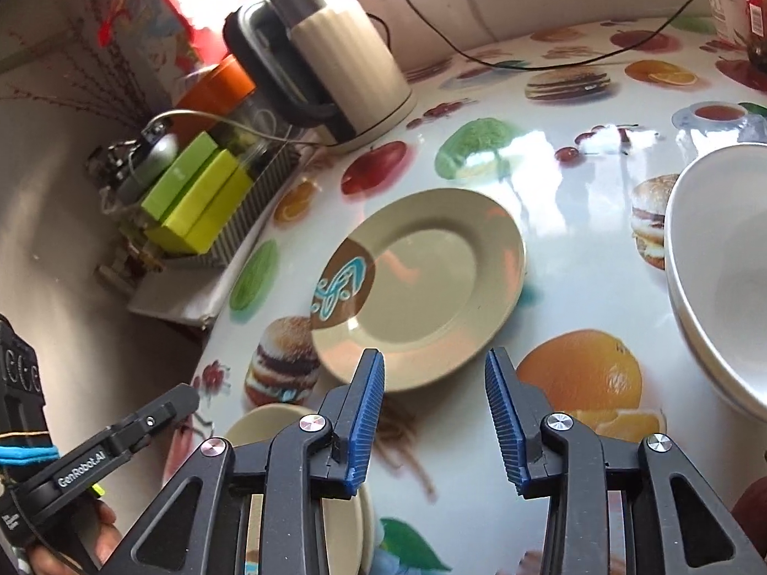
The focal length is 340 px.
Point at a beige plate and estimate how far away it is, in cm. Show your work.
Position in the image: (427, 279)
Edge pixels: (333, 374), (501, 206)
Size in pixels = √((501 − 333)² + (374 − 206)²) = 238 px
Actual size ≈ 14.4 cm
Distance from the camera = focal length × actual size / size in pixels = 340 × 14.4 / 238 = 20.6 cm
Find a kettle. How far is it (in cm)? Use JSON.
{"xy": [308, 45], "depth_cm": 29.4}
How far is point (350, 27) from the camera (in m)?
0.305
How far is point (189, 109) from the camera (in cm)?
42.0
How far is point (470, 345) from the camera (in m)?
0.162
